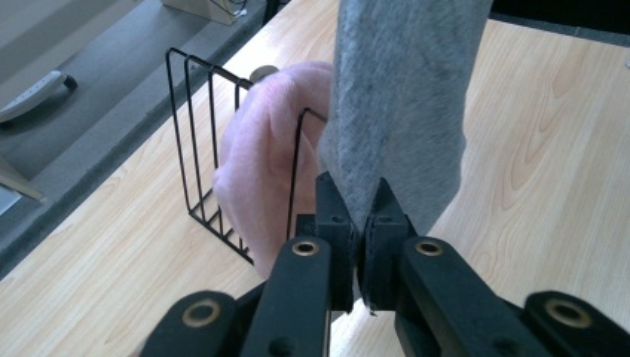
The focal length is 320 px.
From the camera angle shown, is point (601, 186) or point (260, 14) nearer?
point (601, 186)

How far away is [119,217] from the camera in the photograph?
1.364ft

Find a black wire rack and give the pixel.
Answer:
(216,158)

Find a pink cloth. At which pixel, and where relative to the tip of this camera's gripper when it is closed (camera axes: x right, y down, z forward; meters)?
(260, 167), offset (-0.046, -0.014, 0.104)

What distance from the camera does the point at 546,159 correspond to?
355 mm

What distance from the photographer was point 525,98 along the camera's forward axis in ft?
1.32

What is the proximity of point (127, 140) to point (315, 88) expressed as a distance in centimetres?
134.9

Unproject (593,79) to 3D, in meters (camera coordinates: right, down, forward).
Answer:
(0.350, -0.123, 0.399)

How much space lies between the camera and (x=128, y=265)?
1.243ft

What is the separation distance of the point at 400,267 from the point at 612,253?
13.64 inches

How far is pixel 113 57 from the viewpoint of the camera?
1647mm

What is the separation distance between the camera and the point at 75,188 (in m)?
1.25

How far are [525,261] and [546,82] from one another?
0.804 ft

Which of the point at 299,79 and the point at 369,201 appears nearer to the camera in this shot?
the point at 369,201

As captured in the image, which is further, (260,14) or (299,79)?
(260,14)

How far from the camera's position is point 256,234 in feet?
0.84

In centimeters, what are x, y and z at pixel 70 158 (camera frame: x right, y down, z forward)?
(-101.8, -8.1, 133.3)

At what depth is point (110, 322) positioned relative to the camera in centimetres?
34.7

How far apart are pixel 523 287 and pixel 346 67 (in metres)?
0.31
